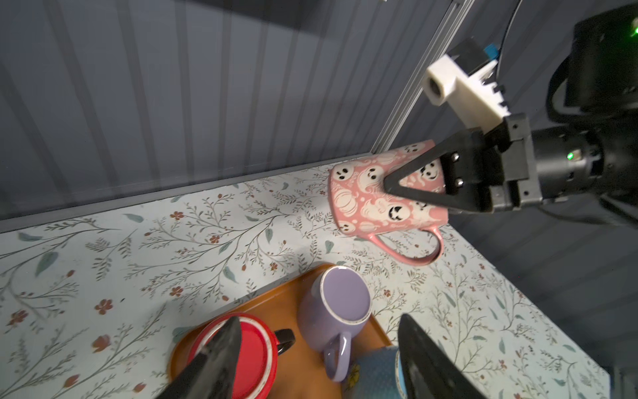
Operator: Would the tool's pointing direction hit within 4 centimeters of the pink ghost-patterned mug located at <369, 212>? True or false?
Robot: false
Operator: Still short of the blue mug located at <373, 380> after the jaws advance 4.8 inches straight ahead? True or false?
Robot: false
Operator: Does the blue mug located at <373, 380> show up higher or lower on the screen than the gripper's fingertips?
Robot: lower
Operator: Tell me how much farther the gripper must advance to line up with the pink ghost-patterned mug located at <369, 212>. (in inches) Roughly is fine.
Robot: 6
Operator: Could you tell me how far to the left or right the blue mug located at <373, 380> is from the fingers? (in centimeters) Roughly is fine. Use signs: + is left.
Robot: -6
